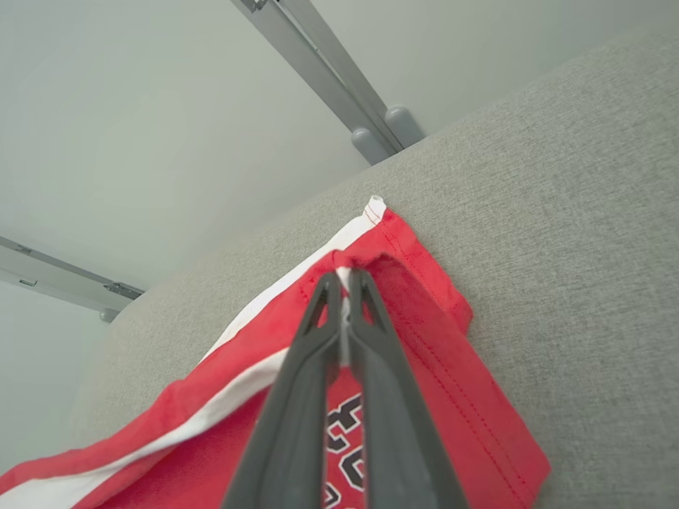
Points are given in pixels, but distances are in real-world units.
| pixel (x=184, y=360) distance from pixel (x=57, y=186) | 68 centimeters |
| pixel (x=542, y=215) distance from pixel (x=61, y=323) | 120 centimeters |
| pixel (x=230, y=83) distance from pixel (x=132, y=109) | 19 centimeters |
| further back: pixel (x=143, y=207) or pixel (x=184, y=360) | Pixel (x=143, y=207) |
